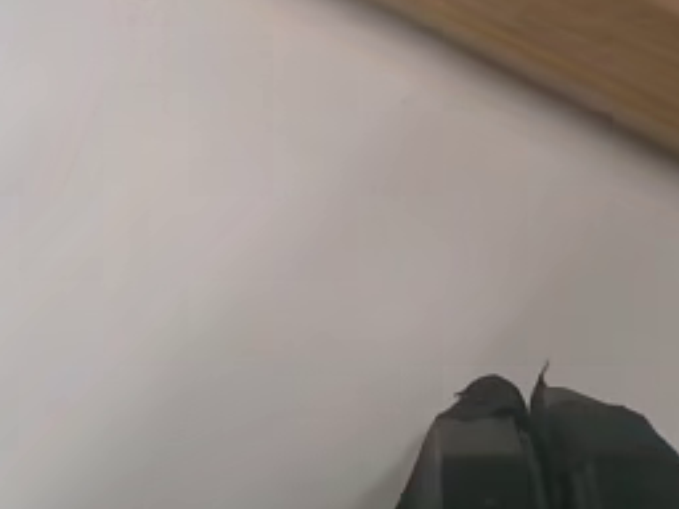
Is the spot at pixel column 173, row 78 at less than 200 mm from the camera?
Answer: Yes
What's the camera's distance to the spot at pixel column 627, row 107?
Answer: 115 mm
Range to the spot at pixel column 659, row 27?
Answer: 108 mm
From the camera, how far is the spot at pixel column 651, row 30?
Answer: 109 mm
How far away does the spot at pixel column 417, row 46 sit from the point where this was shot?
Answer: 129 mm
